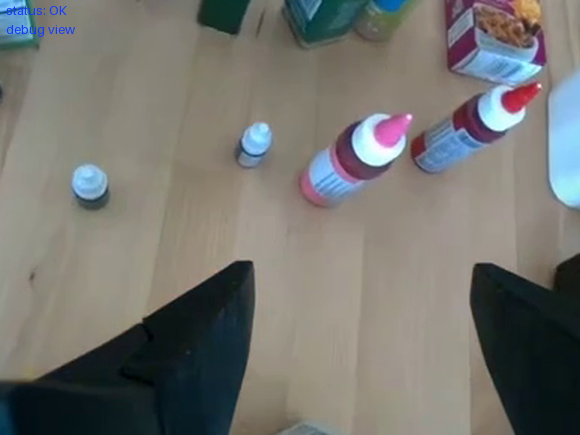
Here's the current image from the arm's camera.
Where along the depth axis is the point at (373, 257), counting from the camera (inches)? 14 inches
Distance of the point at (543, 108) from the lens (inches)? 17 inches
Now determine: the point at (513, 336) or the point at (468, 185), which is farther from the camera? the point at (468, 185)
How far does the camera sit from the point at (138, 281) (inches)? 12 inches
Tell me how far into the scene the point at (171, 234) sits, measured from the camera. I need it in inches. 13 inches
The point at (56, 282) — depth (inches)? 12 inches
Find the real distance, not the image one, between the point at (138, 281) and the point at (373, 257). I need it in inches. 6 inches
